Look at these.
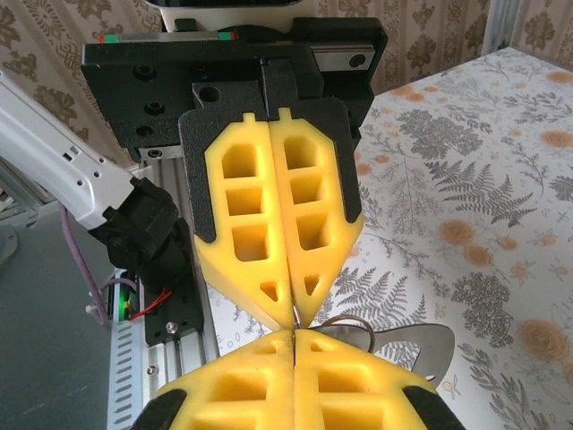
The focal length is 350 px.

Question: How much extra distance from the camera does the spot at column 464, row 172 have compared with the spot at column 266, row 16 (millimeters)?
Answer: 378

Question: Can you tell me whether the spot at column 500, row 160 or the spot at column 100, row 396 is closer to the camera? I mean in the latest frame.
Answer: spot at column 100, row 396

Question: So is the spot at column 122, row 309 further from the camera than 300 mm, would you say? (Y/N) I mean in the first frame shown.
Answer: Y

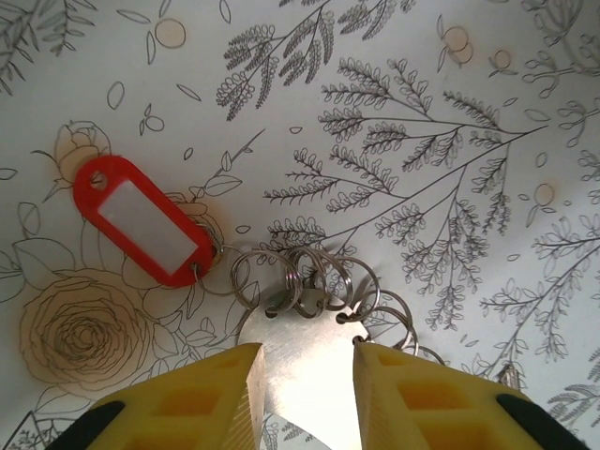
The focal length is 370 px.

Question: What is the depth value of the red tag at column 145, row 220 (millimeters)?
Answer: 115

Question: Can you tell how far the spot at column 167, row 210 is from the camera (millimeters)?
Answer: 112

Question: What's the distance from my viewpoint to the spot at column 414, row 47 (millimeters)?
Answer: 129

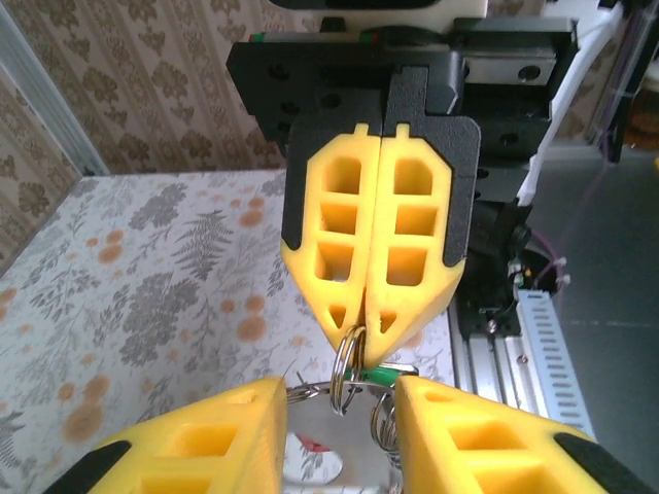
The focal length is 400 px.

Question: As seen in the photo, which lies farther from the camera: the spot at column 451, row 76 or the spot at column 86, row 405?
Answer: spot at column 86, row 405

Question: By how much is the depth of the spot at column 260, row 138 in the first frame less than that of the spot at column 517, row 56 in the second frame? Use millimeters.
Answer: 32

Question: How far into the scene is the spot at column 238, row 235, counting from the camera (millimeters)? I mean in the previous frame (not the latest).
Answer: 122

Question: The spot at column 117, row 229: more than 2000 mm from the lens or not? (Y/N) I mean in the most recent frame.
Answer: N

